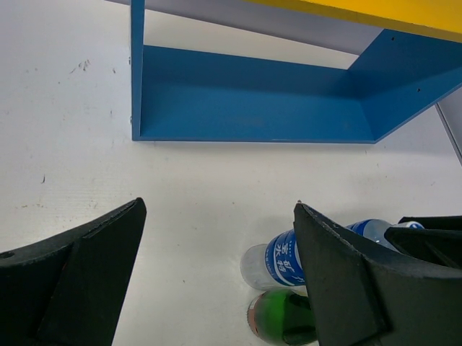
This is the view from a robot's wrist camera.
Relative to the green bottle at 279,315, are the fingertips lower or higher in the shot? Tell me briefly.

The fingertips are higher in the shot.

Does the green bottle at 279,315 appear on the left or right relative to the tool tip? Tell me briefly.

Right, I think.

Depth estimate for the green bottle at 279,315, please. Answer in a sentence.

Its depth is about 0.32 m.

